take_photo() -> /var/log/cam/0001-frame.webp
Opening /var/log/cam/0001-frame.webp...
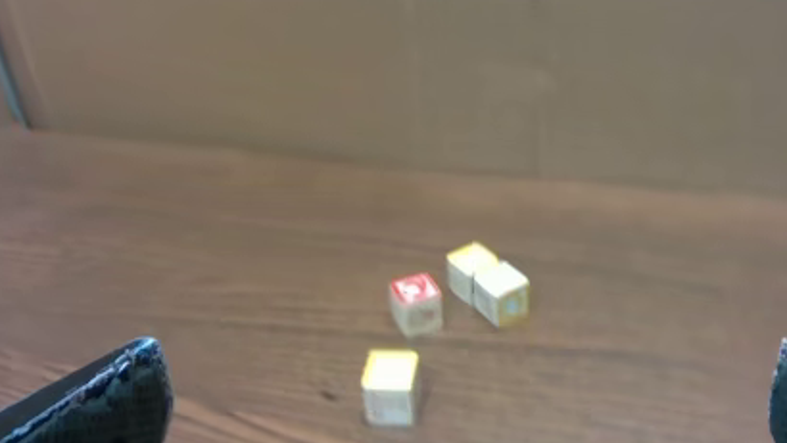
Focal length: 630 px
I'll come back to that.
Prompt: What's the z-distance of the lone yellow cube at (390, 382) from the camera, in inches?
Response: Approximately 14.5 inches.

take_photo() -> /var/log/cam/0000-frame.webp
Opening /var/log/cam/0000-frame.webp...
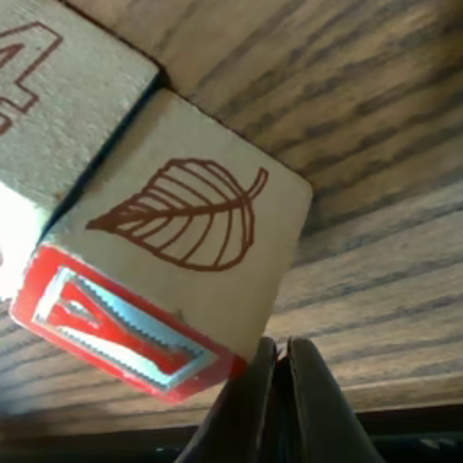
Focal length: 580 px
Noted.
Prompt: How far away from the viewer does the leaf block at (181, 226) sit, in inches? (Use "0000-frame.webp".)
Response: That's 2.9 inches.

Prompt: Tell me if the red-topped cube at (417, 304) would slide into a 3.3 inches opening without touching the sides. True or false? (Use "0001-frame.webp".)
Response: true

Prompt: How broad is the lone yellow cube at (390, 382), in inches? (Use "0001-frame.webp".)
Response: I'd put it at 1.3 inches.

